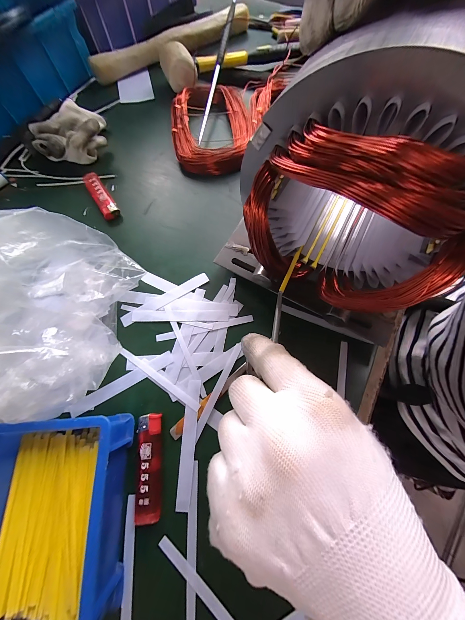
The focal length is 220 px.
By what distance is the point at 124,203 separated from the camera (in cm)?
31.5

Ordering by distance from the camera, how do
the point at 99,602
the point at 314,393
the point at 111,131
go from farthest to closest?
the point at 111,131
the point at 99,602
the point at 314,393

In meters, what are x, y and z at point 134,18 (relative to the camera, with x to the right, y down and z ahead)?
(-0.176, -0.523, 0.399)

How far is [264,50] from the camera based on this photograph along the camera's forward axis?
397mm

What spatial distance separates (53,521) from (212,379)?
16.2cm

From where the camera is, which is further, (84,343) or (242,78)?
(242,78)

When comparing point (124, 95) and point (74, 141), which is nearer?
point (74, 141)

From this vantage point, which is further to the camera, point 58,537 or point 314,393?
point 58,537

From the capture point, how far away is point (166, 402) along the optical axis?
223mm

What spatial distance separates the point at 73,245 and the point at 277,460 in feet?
0.834

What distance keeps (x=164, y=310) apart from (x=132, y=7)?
1.827ft

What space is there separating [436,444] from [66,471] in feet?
1.465

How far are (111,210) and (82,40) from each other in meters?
0.335

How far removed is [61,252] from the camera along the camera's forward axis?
0.216 metres

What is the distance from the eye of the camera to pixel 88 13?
356 mm

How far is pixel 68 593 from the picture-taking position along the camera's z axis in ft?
0.514

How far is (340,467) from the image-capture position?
0.086 metres

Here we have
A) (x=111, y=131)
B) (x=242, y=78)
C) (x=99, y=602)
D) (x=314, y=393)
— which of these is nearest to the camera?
(x=314, y=393)

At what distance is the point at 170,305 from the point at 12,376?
0.460ft

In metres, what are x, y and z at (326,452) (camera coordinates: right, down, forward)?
(0.036, 0.055, 0.086)

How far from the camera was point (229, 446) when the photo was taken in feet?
0.355

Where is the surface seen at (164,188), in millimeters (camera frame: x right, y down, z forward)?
(-99, -178, 326)

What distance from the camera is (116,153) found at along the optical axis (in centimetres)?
34.8
